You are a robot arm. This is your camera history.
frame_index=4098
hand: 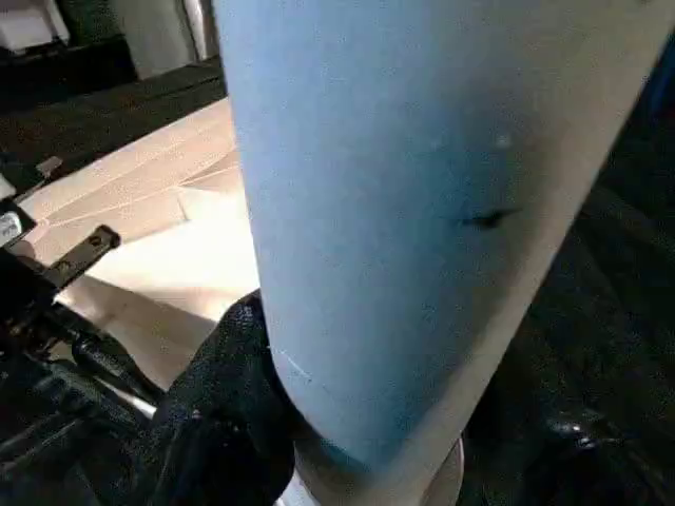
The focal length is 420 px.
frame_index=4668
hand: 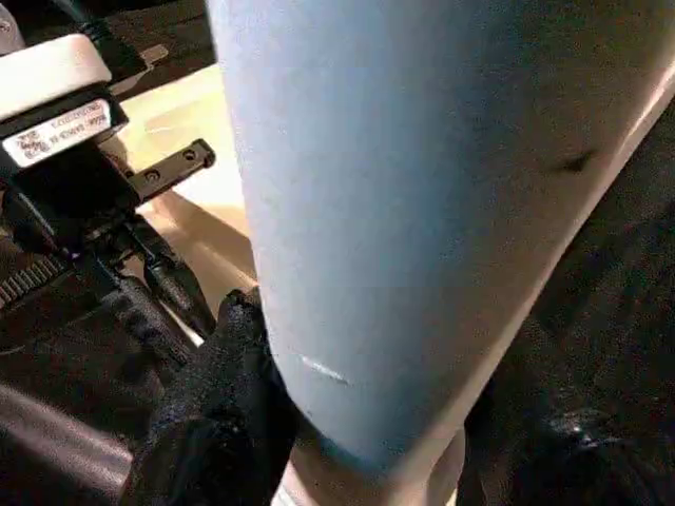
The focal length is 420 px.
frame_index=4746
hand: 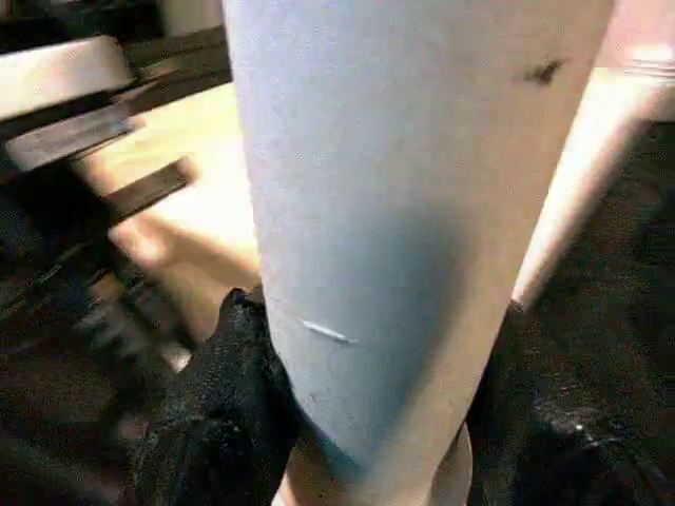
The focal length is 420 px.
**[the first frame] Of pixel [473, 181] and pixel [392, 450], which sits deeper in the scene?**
pixel [392, 450]

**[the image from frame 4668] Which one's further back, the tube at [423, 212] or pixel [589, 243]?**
pixel [589, 243]

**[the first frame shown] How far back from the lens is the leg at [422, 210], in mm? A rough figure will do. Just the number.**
44

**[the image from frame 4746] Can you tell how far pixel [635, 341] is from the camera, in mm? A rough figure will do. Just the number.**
196

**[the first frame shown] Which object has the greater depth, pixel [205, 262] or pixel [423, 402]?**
pixel [205, 262]

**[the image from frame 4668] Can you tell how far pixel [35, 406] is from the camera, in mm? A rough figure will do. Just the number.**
205

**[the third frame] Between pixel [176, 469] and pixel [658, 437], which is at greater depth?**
pixel [658, 437]

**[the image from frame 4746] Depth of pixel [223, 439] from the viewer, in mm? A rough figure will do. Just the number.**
60

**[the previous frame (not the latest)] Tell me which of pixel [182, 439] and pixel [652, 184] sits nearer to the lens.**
pixel [182, 439]

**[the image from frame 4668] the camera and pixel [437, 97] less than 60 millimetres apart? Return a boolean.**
true

